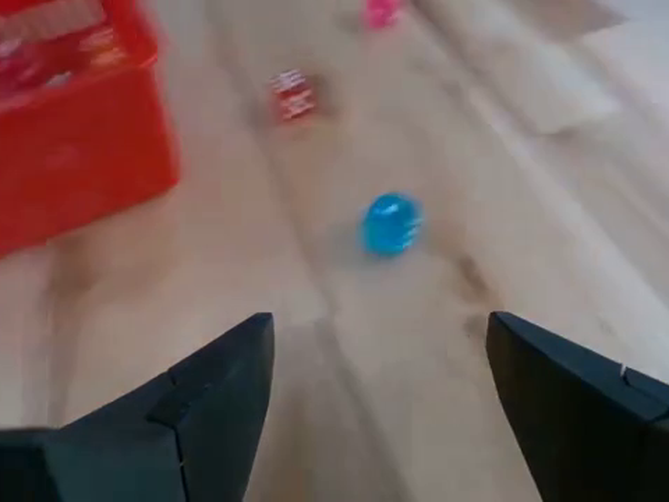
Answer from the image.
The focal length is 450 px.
**Question:** How long would a straight line from the dice at (x=390, y=222) to the surface at (x=513, y=280) be? Reply in plain English.
**Answer:** Roughly 4.3 centimeters in a straight line.

**Question:** The surface at (x=560, y=52) vs the dice at (x=390, y=222), which is nearer the lens? Reply in plain English.
**Answer:** The dice at (x=390, y=222) sits closer.

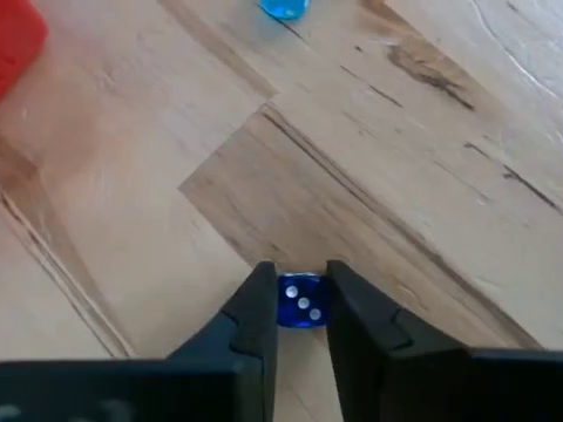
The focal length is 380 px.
**Question:** How long would a straight line from the blue die at (x=299, y=301) to the desk at (x=443, y=176) be? Reply in plain English.
**Answer:** Roughly 5.4 centimeters in a straight line.

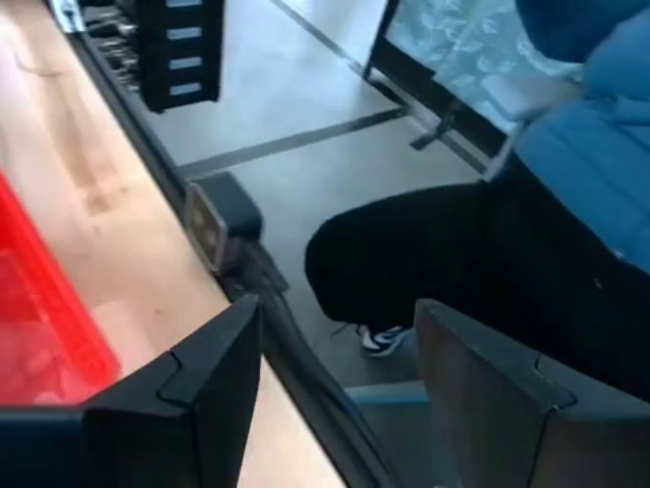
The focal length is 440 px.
**Question:** How long would a straight line from the surface at (x=110, y=87) to the surface at (x=484, y=143) be? Reply in plain English.
**Answer:** Roughly 178.5 centimeters in a straight line.

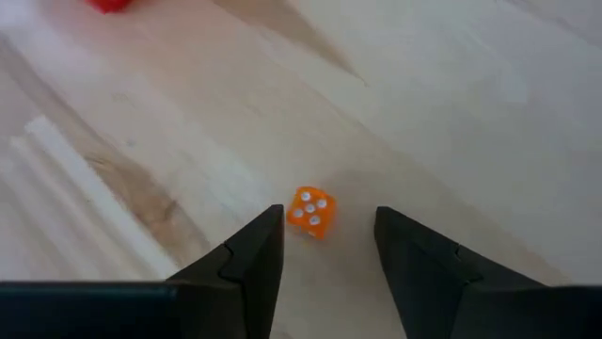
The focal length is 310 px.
**Question:** How long would a straight line from the surface at (x=104, y=69) to the orange die at (x=310, y=212) be? Reply in plain English.
**Answer:** Roughly 12.2 centimeters in a straight line.

